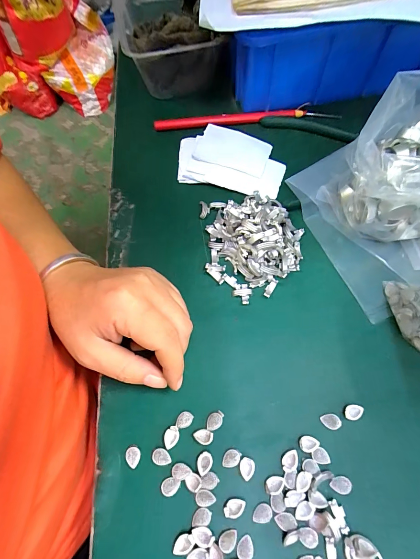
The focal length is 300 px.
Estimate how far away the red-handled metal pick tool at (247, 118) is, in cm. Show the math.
Edges: (153, 127), (333, 115)
Actual size across the line of sight ≈ 19.4 cm
Apparent size = √((333 − 153)² + (127 − 115)²) = 180 px
Depth = focal length × actual size / apparent size = 300 × 19.4 / 180 = 32.3 cm
